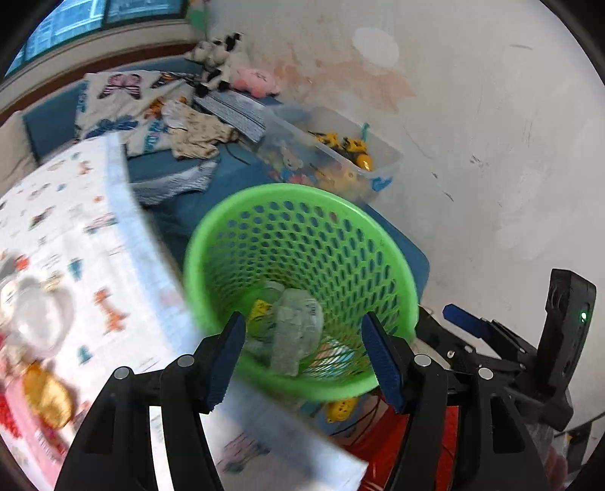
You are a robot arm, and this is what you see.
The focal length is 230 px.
Please compare the surface at (x=424, y=74) and the surface at (x=360, y=72) and say which is nearer to the camera. The surface at (x=424, y=74) is the nearer one.
What's the range from the camera to the surface at (x=214, y=255)? A rough figure will do. Looks like 10 inches.
I need to know: is the surface at (x=295, y=215) over 30 inches from the camera? (yes/no) No
